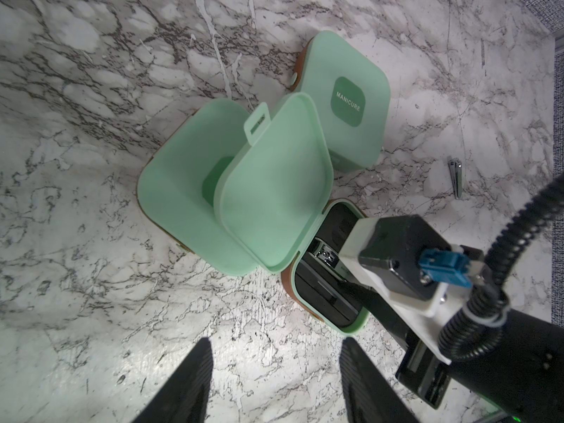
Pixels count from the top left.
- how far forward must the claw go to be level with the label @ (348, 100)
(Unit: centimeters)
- ~18.8 cm
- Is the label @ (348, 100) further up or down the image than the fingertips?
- Up
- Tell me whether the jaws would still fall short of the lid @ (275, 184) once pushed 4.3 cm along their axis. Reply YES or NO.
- YES
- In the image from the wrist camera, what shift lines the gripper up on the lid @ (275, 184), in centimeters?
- 0.3 cm right, then 3.2 cm up
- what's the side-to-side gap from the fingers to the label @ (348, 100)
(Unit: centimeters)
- 7.5 cm right
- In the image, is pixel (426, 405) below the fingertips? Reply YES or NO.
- YES
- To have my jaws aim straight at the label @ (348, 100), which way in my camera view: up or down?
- Up
